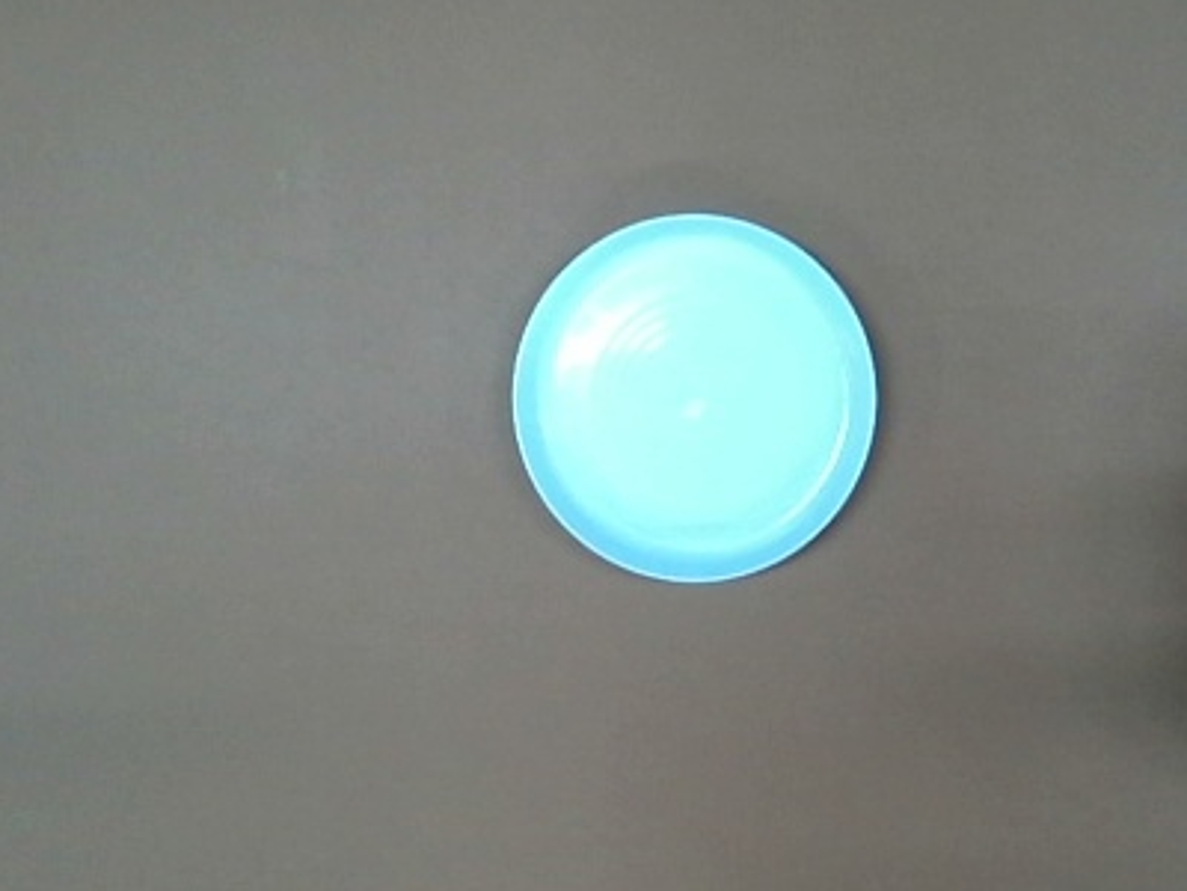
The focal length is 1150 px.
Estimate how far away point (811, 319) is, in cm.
58.2
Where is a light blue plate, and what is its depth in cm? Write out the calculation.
Position in the image: (695, 375)
Edge pixels: (694, 215), (694, 580)
Apparent size = 580 - 215 = 365 px
Physical size ≈ 18.5 cm
Distance = focal length · physical size / apparent size = 1150 · 18.5 / 365 = 58.3 cm
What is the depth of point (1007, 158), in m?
0.576
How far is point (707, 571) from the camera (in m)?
0.601
